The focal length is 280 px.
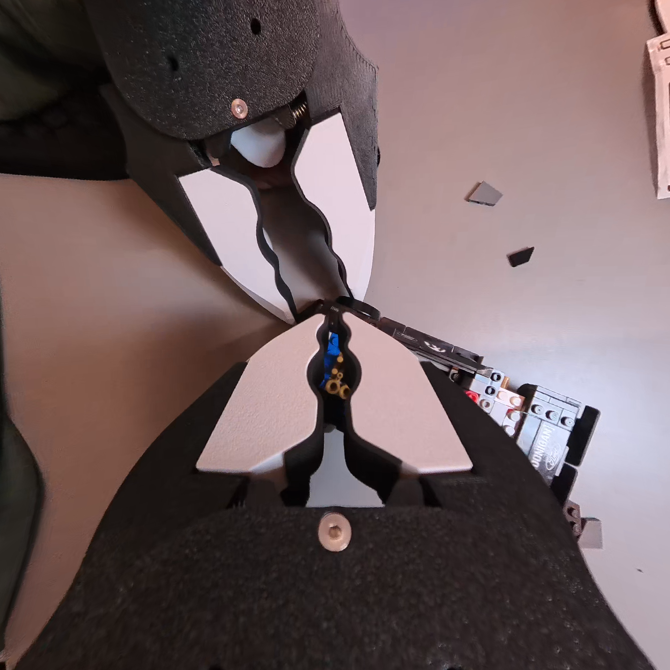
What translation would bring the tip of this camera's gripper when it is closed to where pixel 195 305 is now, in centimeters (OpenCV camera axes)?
(-9.5, -1.2, 4.8)

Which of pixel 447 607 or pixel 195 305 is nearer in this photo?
pixel 447 607

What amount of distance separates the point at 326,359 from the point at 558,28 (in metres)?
0.270

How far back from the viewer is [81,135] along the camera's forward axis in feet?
0.606

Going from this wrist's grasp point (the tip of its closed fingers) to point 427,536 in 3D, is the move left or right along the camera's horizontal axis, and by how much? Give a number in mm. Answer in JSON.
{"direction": "right", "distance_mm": 16}

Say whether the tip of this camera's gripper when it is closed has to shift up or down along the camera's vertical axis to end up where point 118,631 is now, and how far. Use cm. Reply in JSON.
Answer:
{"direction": "down", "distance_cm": 5.0}

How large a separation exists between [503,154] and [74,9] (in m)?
0.251

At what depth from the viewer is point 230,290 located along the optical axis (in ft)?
0.628

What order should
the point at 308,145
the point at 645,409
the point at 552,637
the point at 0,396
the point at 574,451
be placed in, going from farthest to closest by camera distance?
the point at 0,396 → the point at 645,409 → the point at 574,451 → the point at 308,145 → the point at 552,637

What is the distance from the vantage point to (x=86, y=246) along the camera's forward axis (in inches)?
7.84

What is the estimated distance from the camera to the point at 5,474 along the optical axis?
17.7cm

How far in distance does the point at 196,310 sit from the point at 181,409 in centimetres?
6.7

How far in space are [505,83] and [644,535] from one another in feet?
0.973

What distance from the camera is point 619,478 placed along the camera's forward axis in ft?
0.556

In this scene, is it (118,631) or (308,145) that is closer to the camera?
(118,631)

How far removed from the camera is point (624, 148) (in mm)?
181

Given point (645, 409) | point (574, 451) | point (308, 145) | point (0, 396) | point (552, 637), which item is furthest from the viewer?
point (0, 396)

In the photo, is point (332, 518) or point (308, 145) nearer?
point (332, 518)

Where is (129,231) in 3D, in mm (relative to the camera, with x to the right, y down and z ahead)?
(-145, -73, 198)

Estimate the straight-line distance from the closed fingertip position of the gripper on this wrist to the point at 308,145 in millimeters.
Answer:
76

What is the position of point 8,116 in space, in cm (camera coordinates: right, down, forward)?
(-21.2, -14.2, 18.2)

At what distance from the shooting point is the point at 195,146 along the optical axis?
0.381 ft

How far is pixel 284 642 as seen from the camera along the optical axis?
0.126 feet

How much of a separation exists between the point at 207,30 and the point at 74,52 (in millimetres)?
150

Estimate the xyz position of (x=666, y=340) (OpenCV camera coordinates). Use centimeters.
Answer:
(20.4, 0.3, 17.3)

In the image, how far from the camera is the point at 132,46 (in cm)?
9.1
